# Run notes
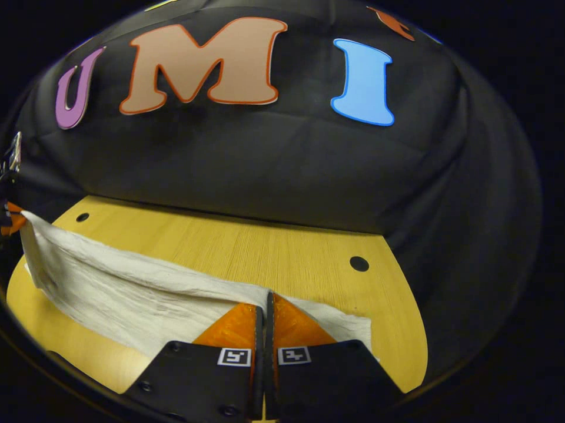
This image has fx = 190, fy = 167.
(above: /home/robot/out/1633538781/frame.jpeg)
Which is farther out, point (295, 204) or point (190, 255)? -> point (295, 204)
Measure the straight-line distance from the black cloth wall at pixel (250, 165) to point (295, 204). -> 15.4 cm
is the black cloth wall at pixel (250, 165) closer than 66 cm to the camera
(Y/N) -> Y
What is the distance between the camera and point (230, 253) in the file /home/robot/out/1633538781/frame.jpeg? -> 40.7 cm
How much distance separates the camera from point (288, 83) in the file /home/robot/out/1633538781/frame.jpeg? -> 31.4 cm
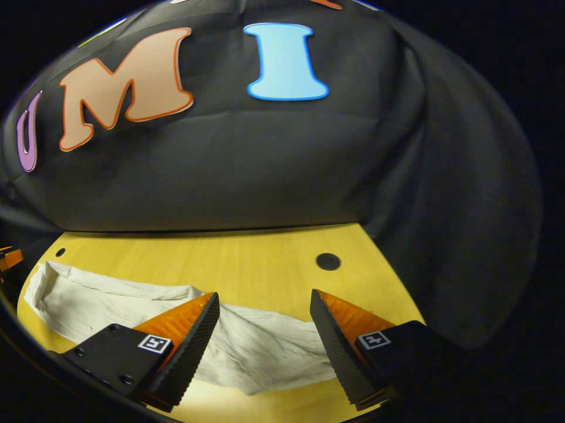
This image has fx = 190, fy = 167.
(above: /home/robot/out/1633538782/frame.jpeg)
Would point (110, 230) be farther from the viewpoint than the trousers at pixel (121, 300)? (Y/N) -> Y
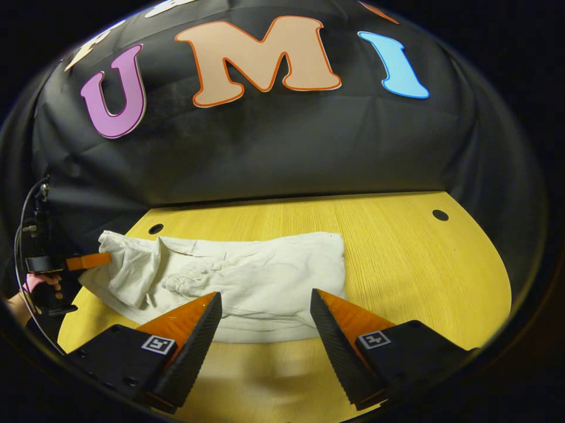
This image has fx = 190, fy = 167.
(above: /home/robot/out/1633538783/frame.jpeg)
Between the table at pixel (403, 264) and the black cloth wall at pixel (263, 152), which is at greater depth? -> the black cloth wall
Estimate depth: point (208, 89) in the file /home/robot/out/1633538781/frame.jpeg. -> 29.5 cm
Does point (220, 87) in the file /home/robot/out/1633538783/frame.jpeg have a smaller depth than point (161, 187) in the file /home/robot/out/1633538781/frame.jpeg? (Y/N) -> Y
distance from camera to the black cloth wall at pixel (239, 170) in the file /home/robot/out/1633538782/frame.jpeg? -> 37.5 cm
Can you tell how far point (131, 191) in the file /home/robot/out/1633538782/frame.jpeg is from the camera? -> 34.6 cm
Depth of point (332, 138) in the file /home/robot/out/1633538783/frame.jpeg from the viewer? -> 42.5 cm
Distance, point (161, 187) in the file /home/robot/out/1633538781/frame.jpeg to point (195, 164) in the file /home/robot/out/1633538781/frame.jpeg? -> 13.3 cm
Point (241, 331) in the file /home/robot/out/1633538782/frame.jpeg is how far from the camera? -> 23.0 cm
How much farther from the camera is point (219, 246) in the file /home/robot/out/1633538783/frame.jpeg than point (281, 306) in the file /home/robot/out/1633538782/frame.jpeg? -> 11.5 cm
